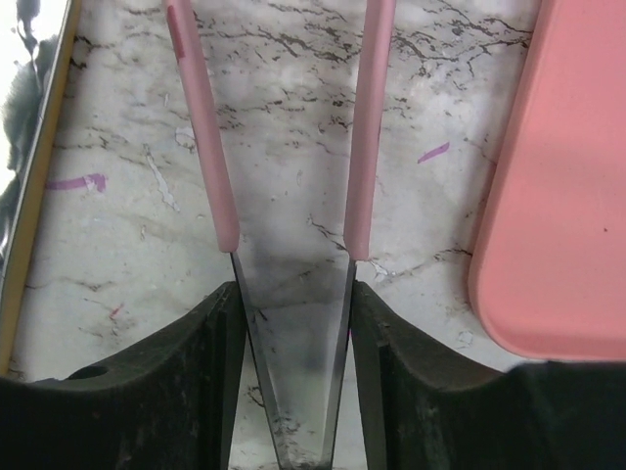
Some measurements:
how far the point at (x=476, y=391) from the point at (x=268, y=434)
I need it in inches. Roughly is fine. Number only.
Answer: 6
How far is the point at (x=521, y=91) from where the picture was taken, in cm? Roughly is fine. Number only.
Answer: 14
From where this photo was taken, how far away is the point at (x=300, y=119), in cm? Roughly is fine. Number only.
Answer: 14
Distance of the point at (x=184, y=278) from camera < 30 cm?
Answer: yes
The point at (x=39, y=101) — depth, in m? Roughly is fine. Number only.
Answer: 0.13
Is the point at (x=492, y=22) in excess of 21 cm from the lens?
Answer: no
